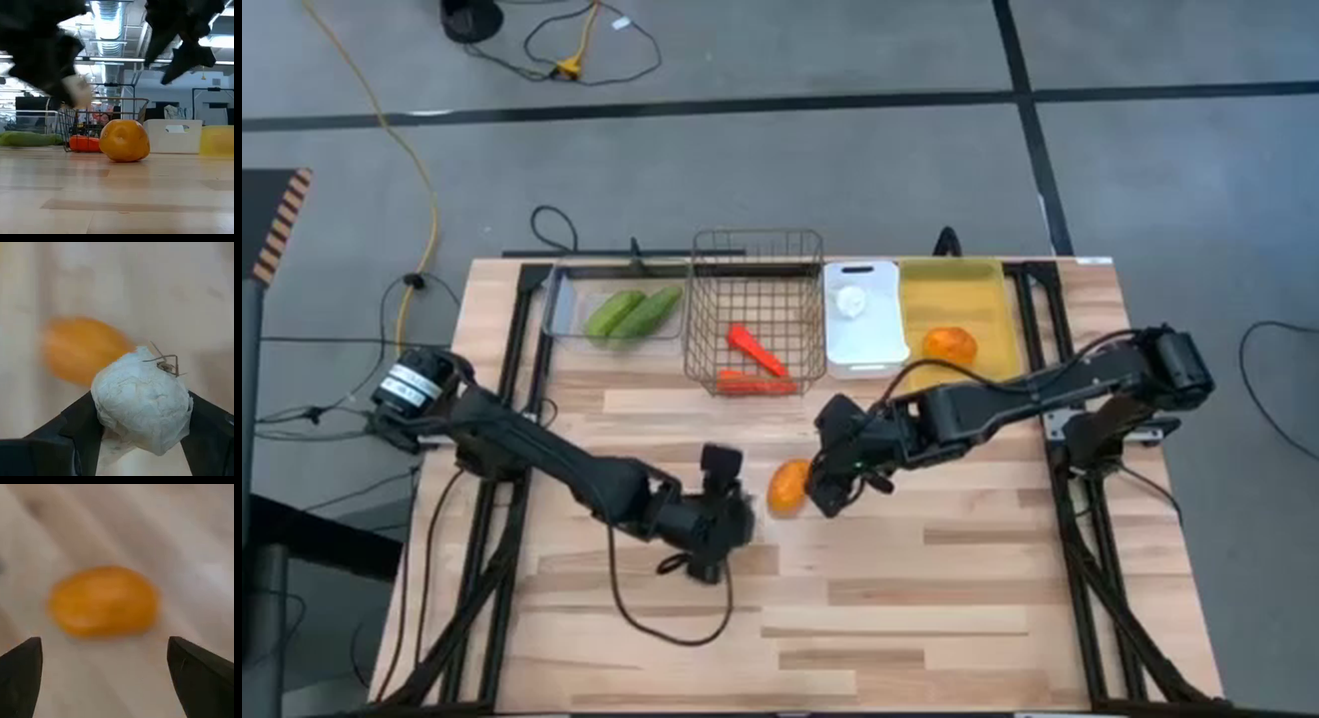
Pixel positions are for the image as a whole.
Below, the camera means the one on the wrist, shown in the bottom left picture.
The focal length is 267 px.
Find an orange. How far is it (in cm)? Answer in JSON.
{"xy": [104, 602], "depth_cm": 18.8}
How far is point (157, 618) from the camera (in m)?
0.232
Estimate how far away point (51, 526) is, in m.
0.277
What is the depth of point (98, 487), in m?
0.268
